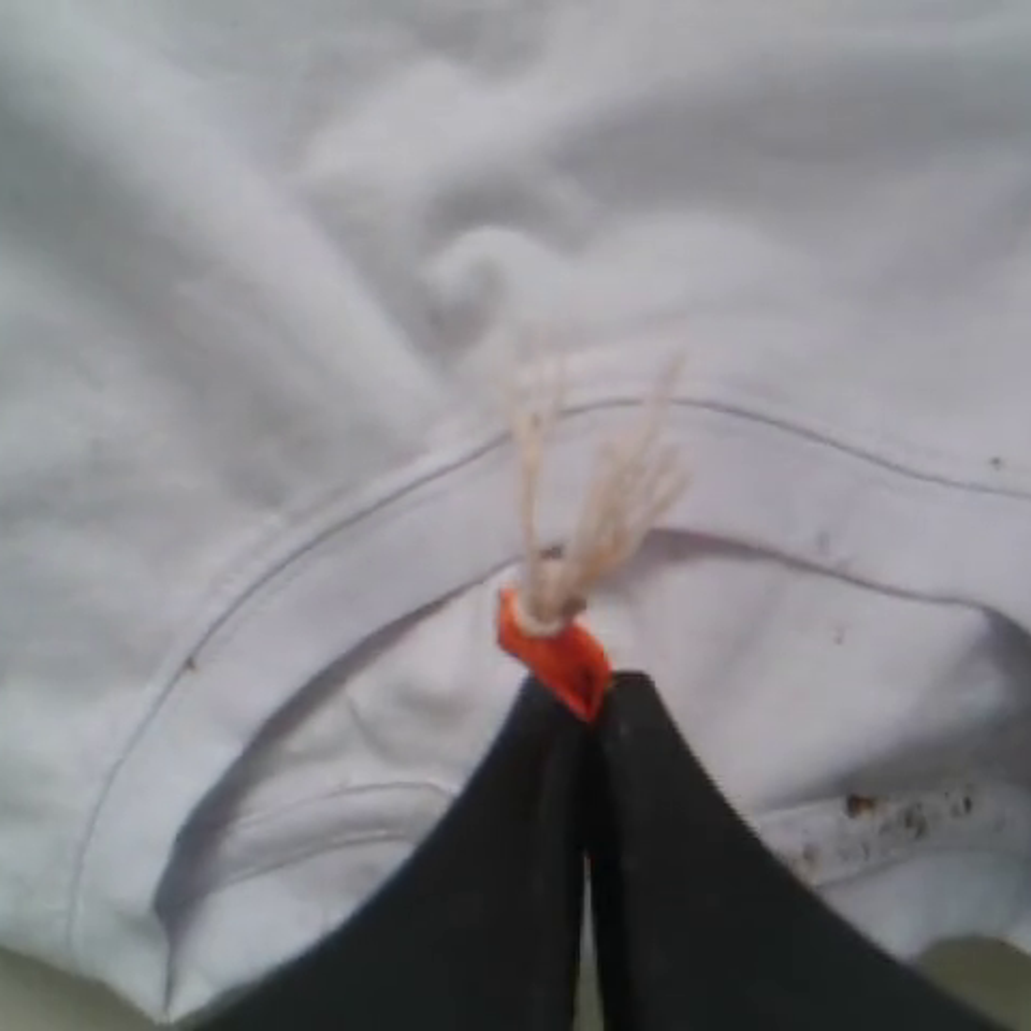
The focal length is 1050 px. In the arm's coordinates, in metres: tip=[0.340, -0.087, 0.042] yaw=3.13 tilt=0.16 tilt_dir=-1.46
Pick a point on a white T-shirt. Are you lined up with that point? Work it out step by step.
White T-shirt: pixel (230, 248)
Spot straight below the gripper: (598, 590)
Error right in the image ≈ -0.060 m
Error up in the image ≈ 0.055 m
Image right, in the arm's axes = (cos(yaw), sin(yaw)) = (cos(3.13), sin(3.13)) = (-1.000, 0.012)
Image up, in the arm's axes = (-sin(yaw), cos(yaw)) = (-0.012, -1.000)
Move = error right * image right + error up * image up = -0.060 * (-1.000, 0.012) + 0.055 * (-0.012, -1.000) = (0.059, -0.056) m
New position = tip + move = (0.340, -0.087) + (0.059, -0.056) = (0.399, -0.143) m
Distance to move = sqrt(0.059^2 + (-0.056)^2) = 0.081 m
Lined up (within 0.02 m)? 0.081 >= 0.02, so no
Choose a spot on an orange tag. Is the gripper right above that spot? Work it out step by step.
Orange tag: pixel (570, 664)
Spot straight below the gripper: (598, 590)
Error right in the image ≈ -0.003 m
Error up in the image ≈ 0.011 m (measured in the arm's xy plane; from this camera angle, the point appears below the landing spot)
Image right, in the arm's axes = (cos(yaw), sin(yaw)) = (cos(3.13), sin(3.13)) = (-1.000, 0.012)
Image up, in the arm's axes = (-sin(yaw), cos(yaw)) = (-0.012, -1.000)
Move = error right * image right + error up * image up = -0.003 * (-1.000, 0.012) + 0.011 * (-0.012, -1.000) = (0.003, -0.011) m
New position = tip + move = (0.340, -0.087) + (0.003, -0.011) = (0.343, -0.098) m
Distance to move = sqrt(0.003^2 + (-0.011)^2) = 0.011 m
Lined up (within 0.02 m)? 0.011 < 0.02, so yes
